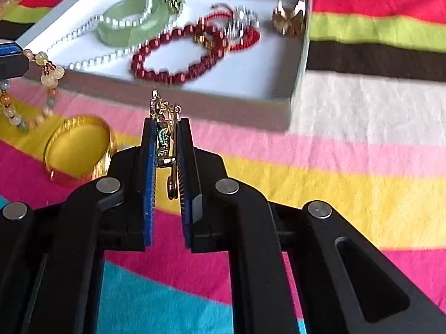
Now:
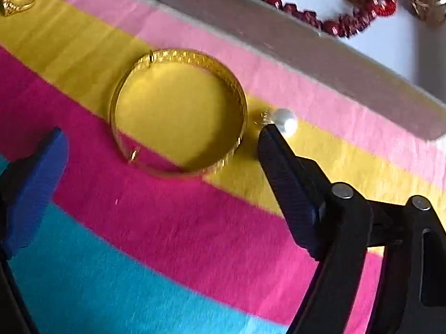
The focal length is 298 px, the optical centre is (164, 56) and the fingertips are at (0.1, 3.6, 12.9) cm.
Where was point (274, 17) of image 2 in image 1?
[135, 85]
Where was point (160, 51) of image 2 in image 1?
[71, 120]
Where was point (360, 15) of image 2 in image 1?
[206, 59]
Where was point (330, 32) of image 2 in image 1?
[178, 81]
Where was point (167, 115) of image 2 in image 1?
[76, 153]
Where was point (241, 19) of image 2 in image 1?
[120, 91]
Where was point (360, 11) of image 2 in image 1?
[209, 55]
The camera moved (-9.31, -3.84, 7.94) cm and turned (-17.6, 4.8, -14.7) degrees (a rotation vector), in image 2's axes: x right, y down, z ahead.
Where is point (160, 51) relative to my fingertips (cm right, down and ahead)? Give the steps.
Match in image 1: (71, 120)
Lens distortion: small
Corrected for the turn = (71, 120) rotated by (17.6, -4.8, 14.7) degrees = (42, -1)
Shift in x = 42 - 160 = -118 px
Pixels from centre = 42 - 164 = -122 px
Depth = (focal length * move right - pixels from centre * move ahead) / shift = (298 * (-9.31) - (-122) * 7.94) / (-118) = (-2774.38 - (-968.68)) / (-118) = -1805.7 / (-118) = 15.3 cm
Right of the camera = (x - centre x) * depth / focal length = (160 - 164) * 15.3 / 298 = -0.2 cm
Down from the camera = (y - centre y) * depth / focal length = (51 - 56) * 15.3 / 298 = -0.3 cm
Offset = (right, down, depth) - fingertips = (-0.2, -0.3, 15.3) - (0.1, 3.6, 12.9) = (-0.3, -3.9, 2.4) cm
Between the fingers? no
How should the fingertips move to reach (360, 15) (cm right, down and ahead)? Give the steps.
Match in image 1: (206, 59)
Lens distortion: too large to triangulate
Estimated depth: about 14.4 cm
Right of the camera: about 11.4 cm
Down from the camera: about -2.4 cm
Offset = (right, down, depth) - fingertips = (11.4, -2.4, 14.4) - (0.1, 3.6, 12.9) = (11.3, -6.0, 1.5) cm
Between the fingers? no
